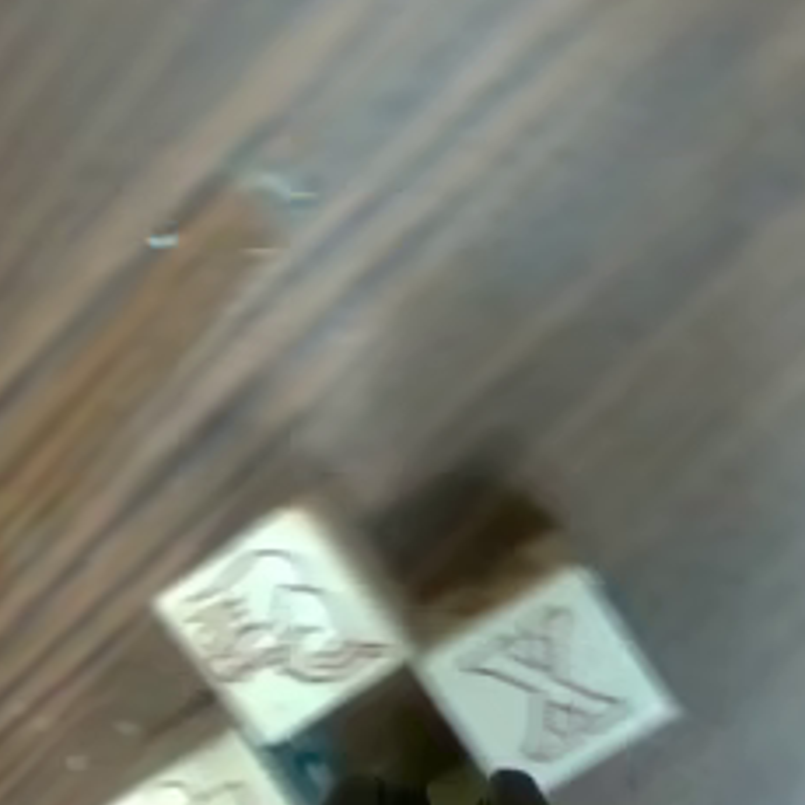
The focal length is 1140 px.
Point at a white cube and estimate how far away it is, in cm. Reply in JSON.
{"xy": [281, 617], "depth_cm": 18.1}
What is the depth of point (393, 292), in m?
0.203
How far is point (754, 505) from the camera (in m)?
0.203
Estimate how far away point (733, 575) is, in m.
0.205
